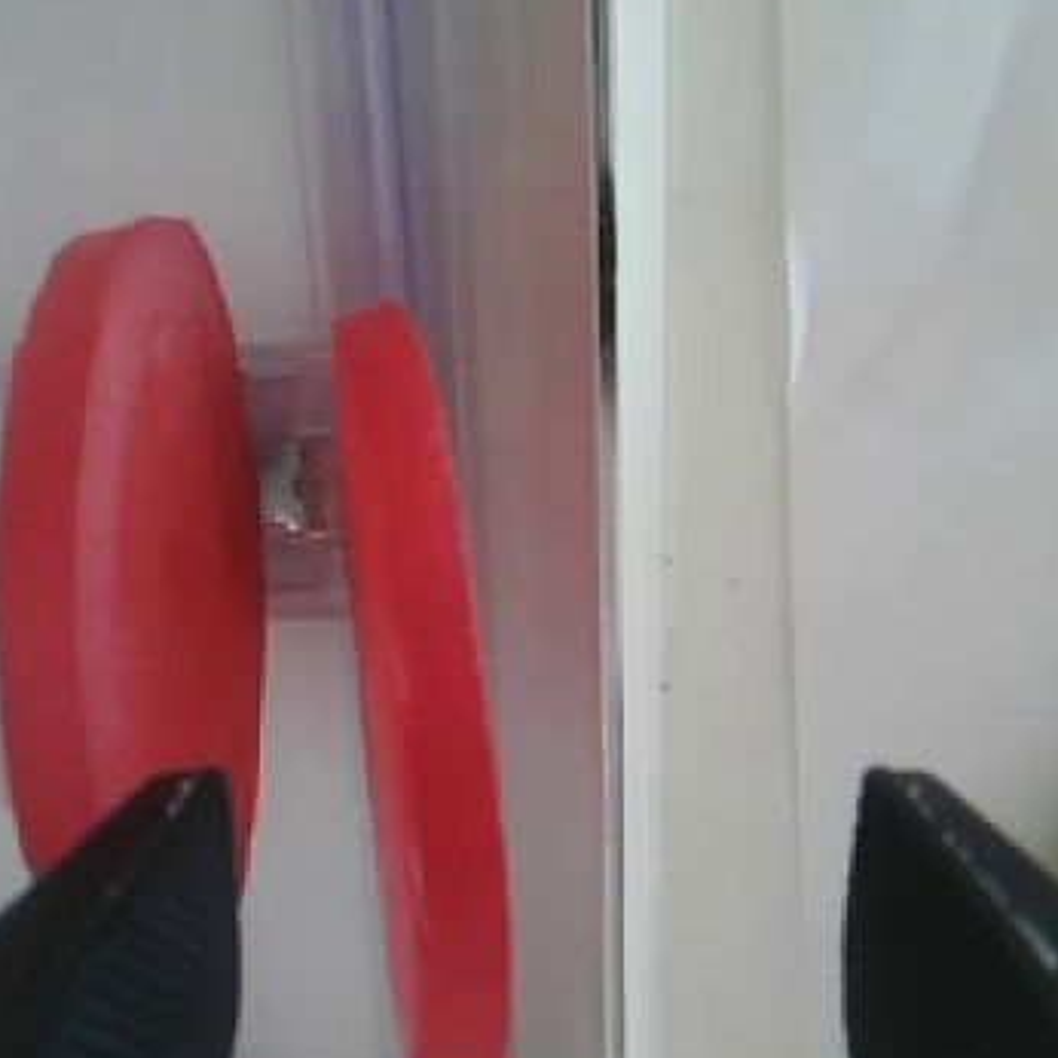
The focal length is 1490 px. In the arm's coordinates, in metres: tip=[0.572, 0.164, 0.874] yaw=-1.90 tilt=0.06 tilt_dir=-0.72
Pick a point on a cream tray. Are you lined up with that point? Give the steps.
Cream tray: at (695, 585)
Going straight down, the gripper lands at: (515, 485)
Gap right in the picture ~ 0.025 m
Gap up in the picture ~ -0.016 m
Picture right, in the arm's axes = (cos(yaw), sin(yaw)) = (cos(-1.90), sin(-1.90)) = (-0.323, -0.946)
Picture up, in the arm's axes = (-sin(yaw), cos(yaw)) = (0.946, -0.323)
Move = gap right * picture right + gap up * picture up = 0.025 * (-0.323, -0.946) + (-0.016) * (0.946, -0.323) = (-0.023, -0.018) m
New position = tip + move = (0.572, 0.164) + (-0.023, -0.018) = (0.549, 0.146) m
Distance to move = sqrt((-0.023)**2 + (-0.018)**2) = 0.029 m
Lined up (within 0.02 m)? 0.029 >= 0.02, so no
